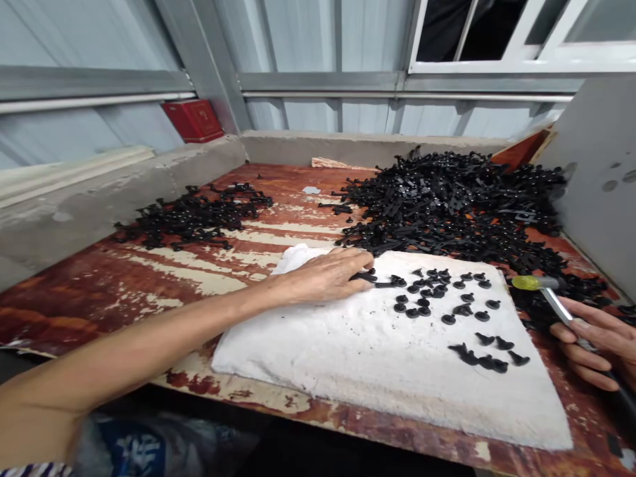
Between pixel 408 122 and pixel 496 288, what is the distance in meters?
0.763

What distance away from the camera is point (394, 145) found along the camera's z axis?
0.682 metres

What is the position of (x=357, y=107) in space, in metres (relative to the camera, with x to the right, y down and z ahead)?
(0.135, -0.579, 0.743)

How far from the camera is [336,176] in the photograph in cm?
71.2

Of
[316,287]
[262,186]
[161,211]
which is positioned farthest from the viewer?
[262,186]

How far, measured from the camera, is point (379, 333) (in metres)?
0.251

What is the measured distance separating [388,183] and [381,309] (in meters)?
0.432

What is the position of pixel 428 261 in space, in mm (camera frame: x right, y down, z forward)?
(180, 51, 337)

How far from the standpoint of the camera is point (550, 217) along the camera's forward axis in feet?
1.382

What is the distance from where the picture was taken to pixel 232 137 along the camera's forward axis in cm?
81.2

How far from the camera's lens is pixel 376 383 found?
208mm

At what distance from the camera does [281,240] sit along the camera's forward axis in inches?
17.74

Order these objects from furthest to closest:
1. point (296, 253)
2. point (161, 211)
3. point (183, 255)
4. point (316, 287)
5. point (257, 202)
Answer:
point (257, 202) > point (161, 211) > point (183, 255) > point (296, 253) > point (316, 287)

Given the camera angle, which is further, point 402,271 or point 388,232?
point 388,232

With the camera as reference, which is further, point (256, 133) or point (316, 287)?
point (256, 133)

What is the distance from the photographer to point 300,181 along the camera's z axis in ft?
2.295

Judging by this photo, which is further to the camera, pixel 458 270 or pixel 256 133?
pixel 256 133

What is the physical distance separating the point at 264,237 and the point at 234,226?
0.083 metres

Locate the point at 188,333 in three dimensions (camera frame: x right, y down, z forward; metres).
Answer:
(-0.110, 0.109, 0.199)

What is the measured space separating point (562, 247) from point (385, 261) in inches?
14.09

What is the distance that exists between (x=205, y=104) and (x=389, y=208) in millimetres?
725

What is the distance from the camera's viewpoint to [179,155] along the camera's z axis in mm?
653

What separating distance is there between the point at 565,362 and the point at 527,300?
0.320 ft
